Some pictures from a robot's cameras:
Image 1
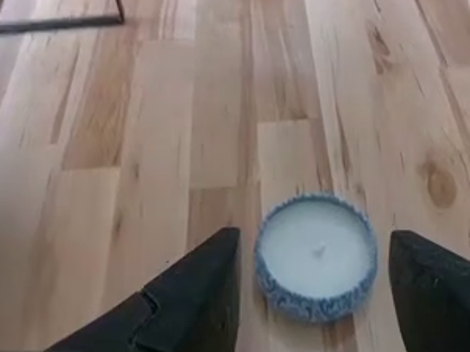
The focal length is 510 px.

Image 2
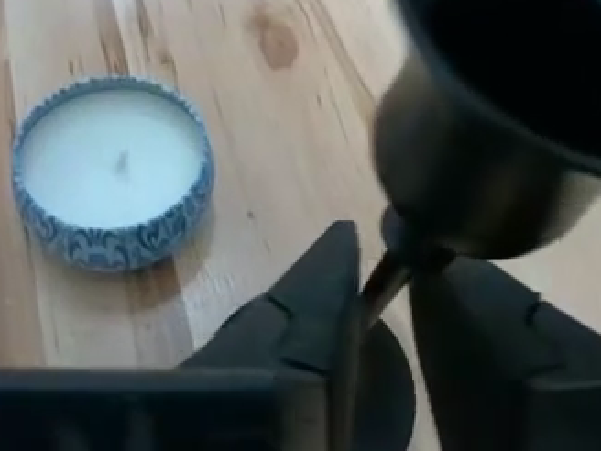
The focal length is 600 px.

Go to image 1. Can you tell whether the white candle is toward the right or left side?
Right.
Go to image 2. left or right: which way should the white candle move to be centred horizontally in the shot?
Right.
